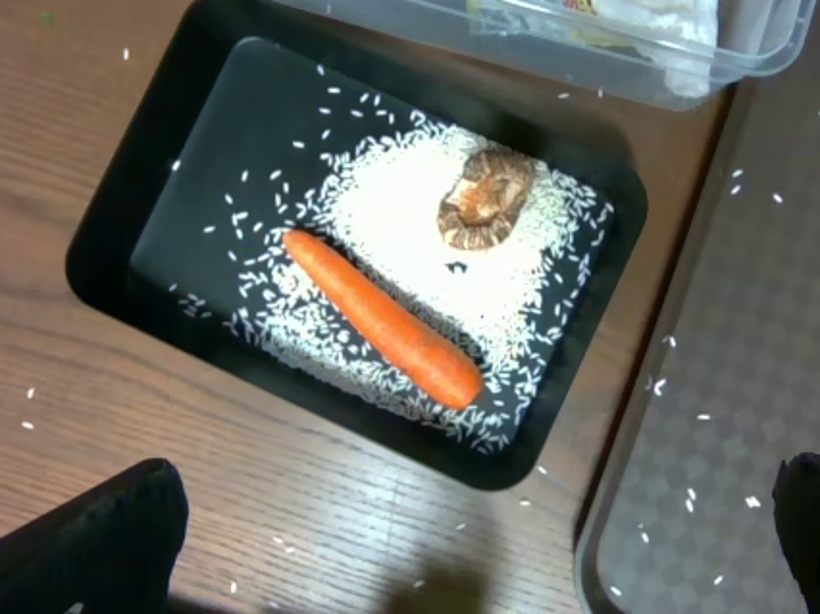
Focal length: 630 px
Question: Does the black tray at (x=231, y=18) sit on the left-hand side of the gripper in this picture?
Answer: Yes.

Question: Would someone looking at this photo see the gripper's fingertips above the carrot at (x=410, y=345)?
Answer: No.

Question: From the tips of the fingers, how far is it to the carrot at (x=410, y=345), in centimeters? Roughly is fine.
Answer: My estimate: 25 centimeters.

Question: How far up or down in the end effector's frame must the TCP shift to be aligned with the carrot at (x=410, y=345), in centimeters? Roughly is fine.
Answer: You'd move 11 centimeters down.

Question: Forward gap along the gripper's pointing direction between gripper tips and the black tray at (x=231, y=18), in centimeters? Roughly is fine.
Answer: 32 centimeters forward.

